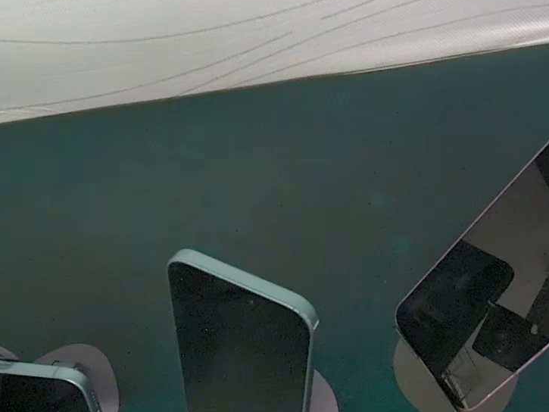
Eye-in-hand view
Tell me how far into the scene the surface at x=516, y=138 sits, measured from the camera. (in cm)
42.7 cm.
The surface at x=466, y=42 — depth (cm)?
48.5 cm.
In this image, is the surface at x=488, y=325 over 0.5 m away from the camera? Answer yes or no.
No.
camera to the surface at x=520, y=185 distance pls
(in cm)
25.8 cm.
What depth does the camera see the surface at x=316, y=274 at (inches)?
15.8 in.
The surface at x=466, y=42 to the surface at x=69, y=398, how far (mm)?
434 mm.
